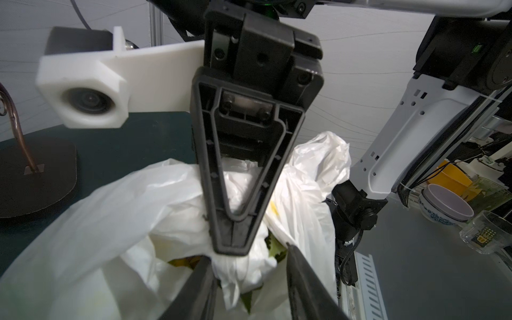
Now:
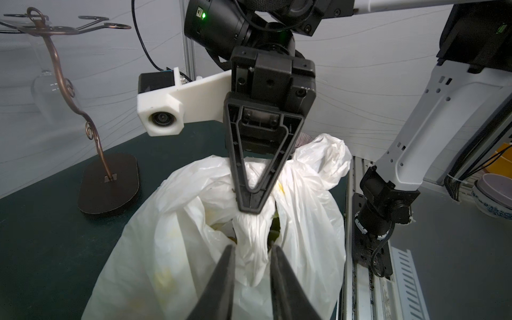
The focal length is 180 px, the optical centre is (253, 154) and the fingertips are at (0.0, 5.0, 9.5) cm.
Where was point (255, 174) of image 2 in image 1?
[238, 189]
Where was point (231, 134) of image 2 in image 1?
[204, 128]
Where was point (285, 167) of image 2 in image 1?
[280, 178]
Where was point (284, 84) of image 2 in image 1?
[282, 63]
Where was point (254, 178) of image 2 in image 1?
[238, 196]
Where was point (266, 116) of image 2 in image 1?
[255, 105]
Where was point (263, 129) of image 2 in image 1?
[250, 123]
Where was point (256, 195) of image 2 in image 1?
[241, 225]
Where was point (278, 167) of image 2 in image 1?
[272, 180]
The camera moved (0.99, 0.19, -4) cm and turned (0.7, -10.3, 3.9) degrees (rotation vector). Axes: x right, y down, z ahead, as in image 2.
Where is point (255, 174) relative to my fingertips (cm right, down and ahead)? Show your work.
In image 1: (238, 189)
Lens distortion: small
Without the rotation = (238, 189) rotated by (-0.7, 10.3, -3.9) degrees = (273, 191)
Disparity in x = 273 - 255 = 18 px
Pixels from centre = 273 - 253 = 20 px
Depth = (focal length * move right - pixels from centre * move ahead) / disparity = (180 * 0.99 - 20 * (-4)) / 18 = (178.2 - (-80)) / 18 = 258.2 / 18 = 14.3 cm
Right of the camera: about 0.2 cm
Down from the camera: about 1.4 cm
From the fingertips = (right, down, depth) - fingertips = (0.2, 1.4, 14.3) - (0.0, 5.0, 9.5) = (0.2, -3.6, 4.8) cm
Between the fingers? no
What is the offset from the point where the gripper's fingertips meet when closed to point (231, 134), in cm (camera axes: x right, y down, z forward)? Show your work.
In image 1: (204, 128)
Lens distortion: small
Without the rotation = (204, 128) rotated by (-0.7, 10.3, -3.9) degrees = (236, 133)
Disparity in x = 236 - 231 = 5 px, too small to triangulate
Estimated depth: about 14.2 cm
Right of the camera = (x - centre x) * depth / focal length = (231 - 253) * 14.2 / 180 = -1.7 cm
Down from the camera = (y - centre y) * depth / focal length = (134 - 154) * 14.2 / 180 = -1.6 cm
From the fingertips = (right, down, depth) - fingertips = (-1.7, -1.6, 14.2) - (0.0, 5.0, 9.5) = (-1.7, -6.6, 4.7) cm
Between the fingers? no
